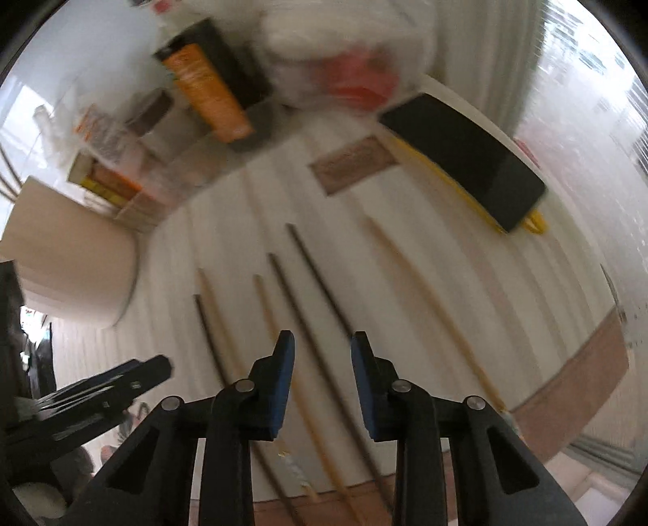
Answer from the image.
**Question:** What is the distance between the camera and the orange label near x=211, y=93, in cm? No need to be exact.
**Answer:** About 19 centimeters from the camera.

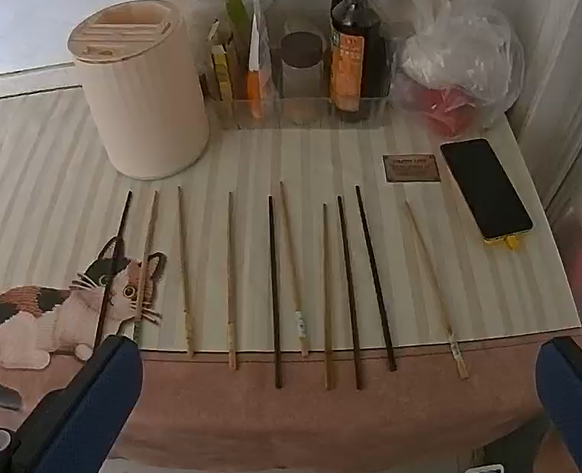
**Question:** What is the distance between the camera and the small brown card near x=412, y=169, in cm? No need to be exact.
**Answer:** About 63 centimeters from the camera.

